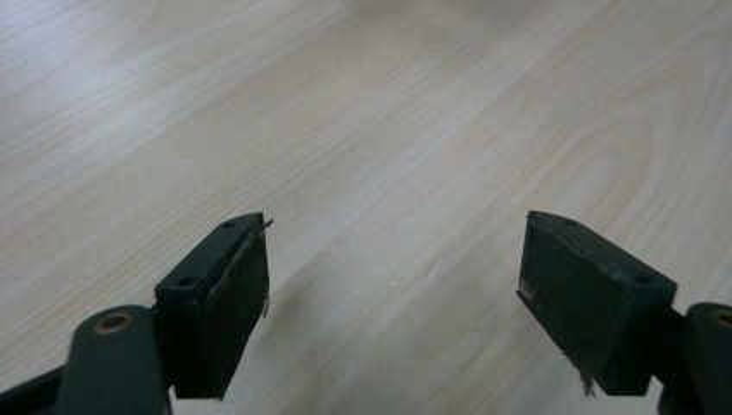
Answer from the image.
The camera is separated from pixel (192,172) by 5.4 inches.
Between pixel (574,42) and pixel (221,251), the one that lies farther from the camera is pixel (574,42).
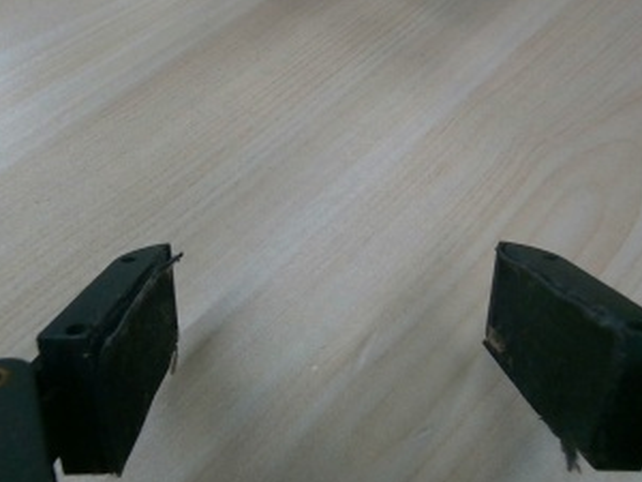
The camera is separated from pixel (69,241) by 4.9 inches.
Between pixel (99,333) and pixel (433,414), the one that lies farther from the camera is pixel (433,414).
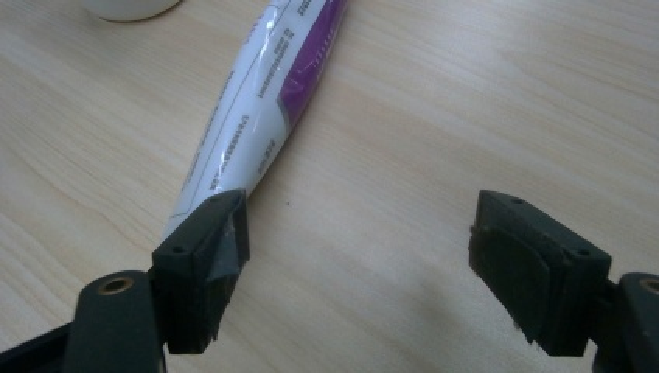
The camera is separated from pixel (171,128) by 6.5 inches.
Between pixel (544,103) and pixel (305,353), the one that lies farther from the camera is pixel (544,103).
